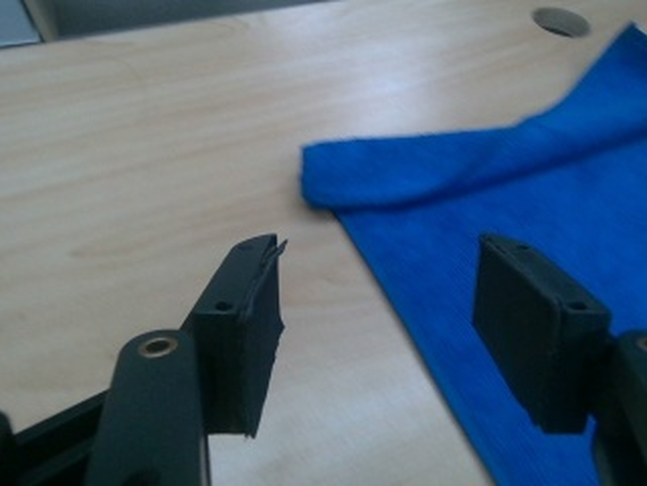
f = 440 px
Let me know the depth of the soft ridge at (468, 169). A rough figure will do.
0.23m

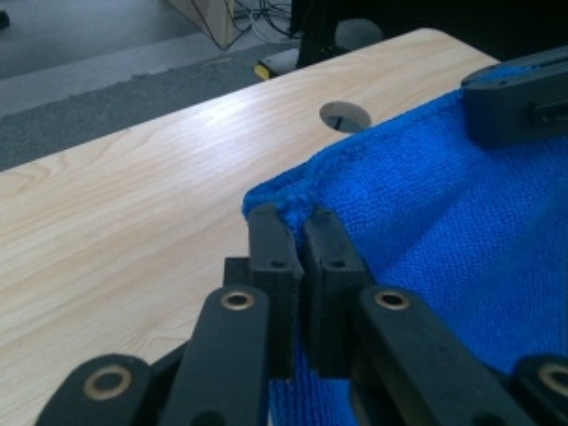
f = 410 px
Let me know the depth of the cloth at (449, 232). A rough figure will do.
0.15m

